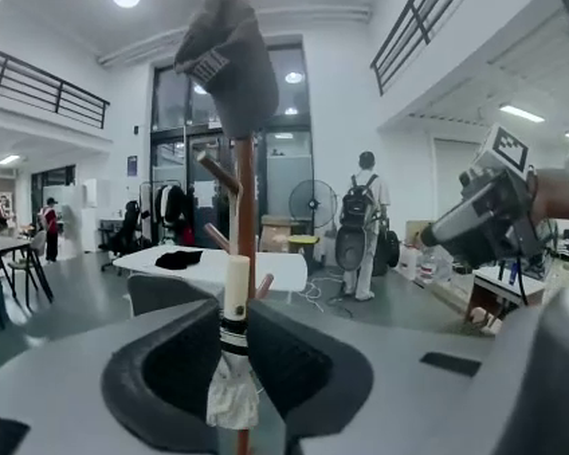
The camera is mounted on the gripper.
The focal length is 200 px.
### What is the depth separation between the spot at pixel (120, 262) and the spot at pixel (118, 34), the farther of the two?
1.09 m

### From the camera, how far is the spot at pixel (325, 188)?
3.45 m

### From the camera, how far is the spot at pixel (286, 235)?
3.32 m

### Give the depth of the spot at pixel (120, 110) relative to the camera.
3.00 m

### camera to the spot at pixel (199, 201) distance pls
3.71 m

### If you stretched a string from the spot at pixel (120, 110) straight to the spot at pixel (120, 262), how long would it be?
4.29 m

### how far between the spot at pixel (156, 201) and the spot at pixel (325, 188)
3.18 m

